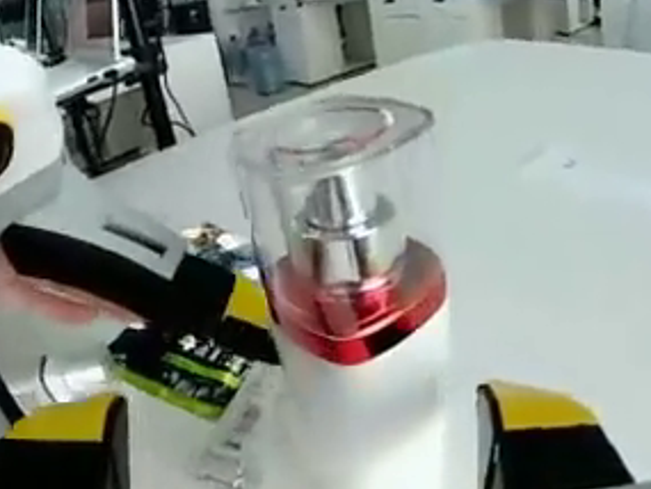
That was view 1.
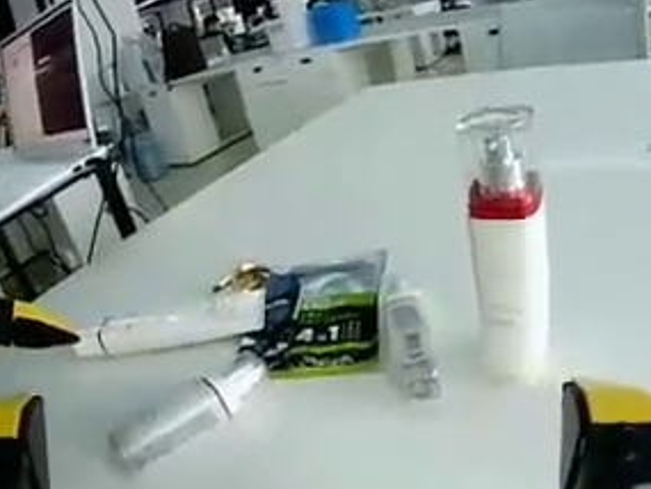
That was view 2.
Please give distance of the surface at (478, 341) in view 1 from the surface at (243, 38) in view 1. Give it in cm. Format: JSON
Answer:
{"value_cm": 416.2}
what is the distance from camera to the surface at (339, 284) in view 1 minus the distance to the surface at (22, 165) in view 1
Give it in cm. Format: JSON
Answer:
{"value_cm": -2.1}
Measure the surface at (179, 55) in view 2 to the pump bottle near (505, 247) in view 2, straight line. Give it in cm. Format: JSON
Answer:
{"value_cm": 375.7}
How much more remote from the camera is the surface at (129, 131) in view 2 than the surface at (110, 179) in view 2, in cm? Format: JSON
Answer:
{"value_cm": 297.9}
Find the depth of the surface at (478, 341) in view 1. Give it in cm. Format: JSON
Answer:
{"value_cm": 25.7}
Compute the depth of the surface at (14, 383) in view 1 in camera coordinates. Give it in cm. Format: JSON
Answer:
{"value_cm": 23.7}
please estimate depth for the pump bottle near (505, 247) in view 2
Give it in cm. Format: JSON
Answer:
{"value_cm": 23.5}
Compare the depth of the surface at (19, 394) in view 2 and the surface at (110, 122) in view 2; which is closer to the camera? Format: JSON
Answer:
{"value": "surface at (19, 394) in view 2"}
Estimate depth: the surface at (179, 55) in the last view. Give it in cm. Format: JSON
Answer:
{"value_cm": 345.8}
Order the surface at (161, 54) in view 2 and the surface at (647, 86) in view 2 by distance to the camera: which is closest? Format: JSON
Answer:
{"value": "surface at (647, 86) in view 2"}
